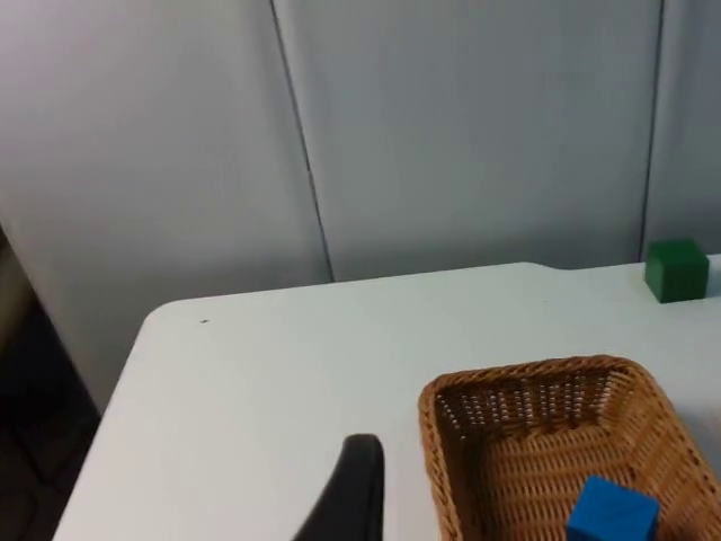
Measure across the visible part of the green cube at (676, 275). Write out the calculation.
Real size ≈ 7.1 cm
Edge pixels: (674, 239), (679, 302)
Size in pixels = sqrt((679 - 674)^2 + (302 - 239)^2) = 63 px
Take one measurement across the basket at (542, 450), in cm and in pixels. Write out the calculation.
Real size ≈ 20.4 cm
Edge pixels: (424, 448), (697, 448)
Size in pixels = 697 - 424 = 273 px
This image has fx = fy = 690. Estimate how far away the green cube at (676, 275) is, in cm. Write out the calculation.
Distance from the camera = focal length * real size / size in pixels = 690 * 7.1 / 63 = 77.8 cm
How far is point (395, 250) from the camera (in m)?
0.943
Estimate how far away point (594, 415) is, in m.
0.624
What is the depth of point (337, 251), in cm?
94.8
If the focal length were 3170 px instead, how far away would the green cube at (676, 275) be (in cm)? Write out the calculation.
Distance from the camera = focal length * real size / size in pixels = 3170 * 7.1 / 63 = 357.3 cm
